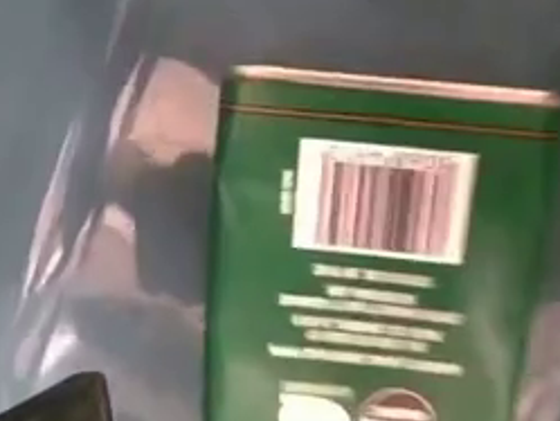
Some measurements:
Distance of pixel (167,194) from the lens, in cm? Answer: ~16.0 centimeters
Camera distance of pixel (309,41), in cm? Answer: ~15.3 centimeters
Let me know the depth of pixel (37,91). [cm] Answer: ~15.7 centimeters
